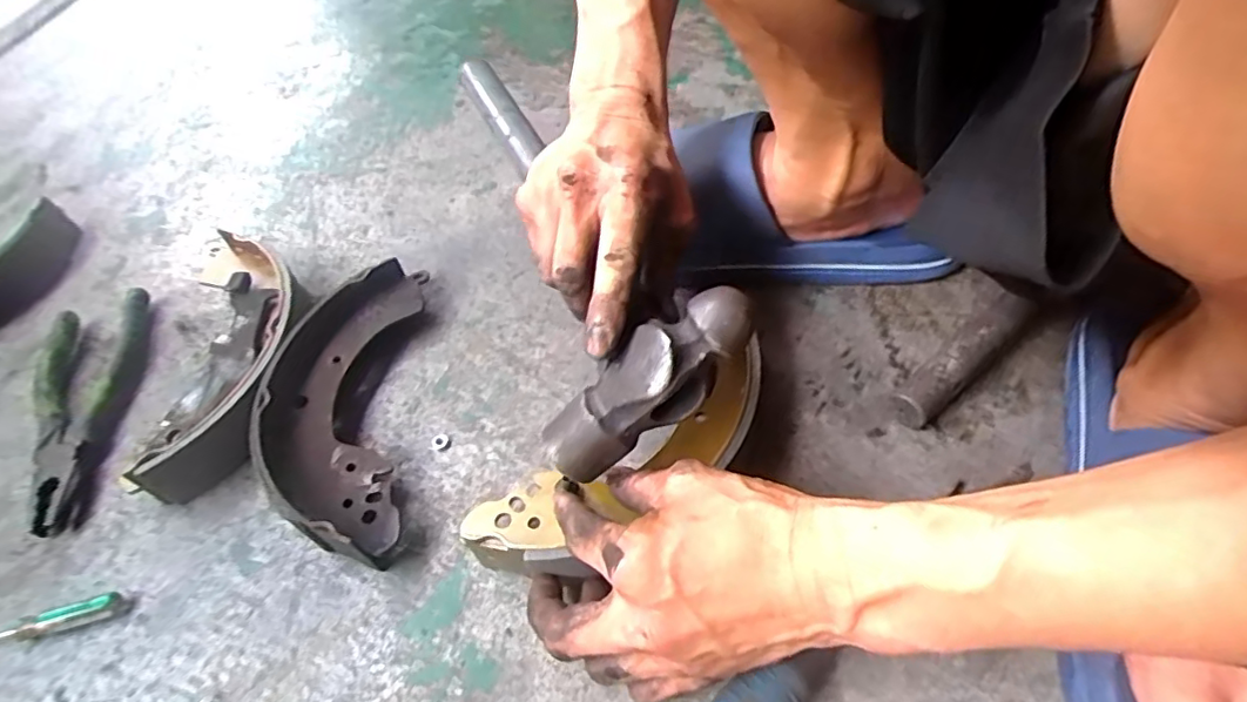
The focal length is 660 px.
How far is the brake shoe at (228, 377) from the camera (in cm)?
45.8
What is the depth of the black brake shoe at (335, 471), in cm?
41.3
